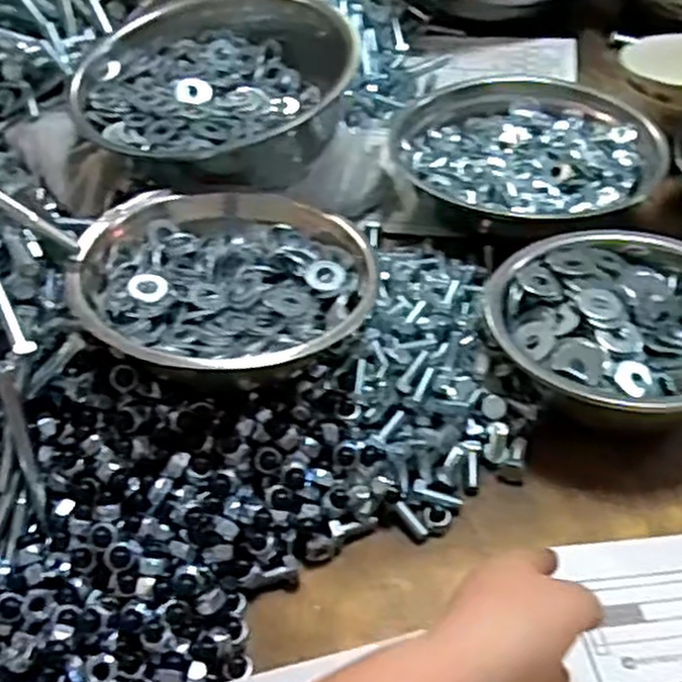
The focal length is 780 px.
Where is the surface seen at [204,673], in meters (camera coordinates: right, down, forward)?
(-0.071, 0.173, 0.391)

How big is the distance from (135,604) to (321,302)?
206mm

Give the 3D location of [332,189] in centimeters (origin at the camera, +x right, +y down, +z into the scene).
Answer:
(-0.7, -12.4, 64.9)

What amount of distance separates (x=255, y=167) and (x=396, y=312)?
0.508 ft

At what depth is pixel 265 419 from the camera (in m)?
0.47

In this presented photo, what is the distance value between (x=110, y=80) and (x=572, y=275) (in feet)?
1.30

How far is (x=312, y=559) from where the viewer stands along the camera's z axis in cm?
44.6

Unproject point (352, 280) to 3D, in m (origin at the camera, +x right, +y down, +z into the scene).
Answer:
(0.007, -0.037, 0.491)

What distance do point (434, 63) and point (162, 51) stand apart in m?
0.35

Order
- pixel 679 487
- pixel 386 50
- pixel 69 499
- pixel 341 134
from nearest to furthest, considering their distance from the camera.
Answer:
pixel 69 499
pixel 679 487
pixel 341 134
pixel 386 50

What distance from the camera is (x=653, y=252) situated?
0.58m

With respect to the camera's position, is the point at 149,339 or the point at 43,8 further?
the point at 43,8

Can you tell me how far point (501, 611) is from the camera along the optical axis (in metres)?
0.30

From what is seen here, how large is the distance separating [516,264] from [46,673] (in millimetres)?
394

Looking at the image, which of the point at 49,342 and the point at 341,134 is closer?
the point at 49,342

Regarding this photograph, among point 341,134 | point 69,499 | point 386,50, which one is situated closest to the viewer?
point 69,499

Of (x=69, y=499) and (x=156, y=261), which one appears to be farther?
(x=156, y=261)

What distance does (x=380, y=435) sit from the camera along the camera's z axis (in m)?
0.49

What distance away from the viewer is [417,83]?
864 mm

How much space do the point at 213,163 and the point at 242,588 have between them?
30.4 centimetres

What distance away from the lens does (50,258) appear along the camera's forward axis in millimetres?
508

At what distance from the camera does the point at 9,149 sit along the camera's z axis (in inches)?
26.50

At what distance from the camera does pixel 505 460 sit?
498 millimetres
